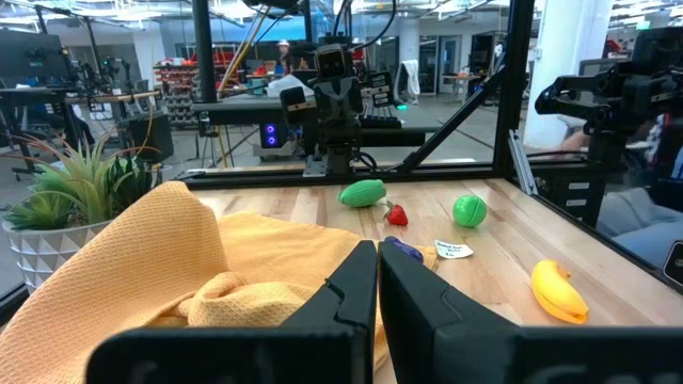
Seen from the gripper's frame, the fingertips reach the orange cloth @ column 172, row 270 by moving 166 millimetres left, 114 millimetres down and 171 millimetres forward.
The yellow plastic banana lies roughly 347 millimetres from the fingertips.
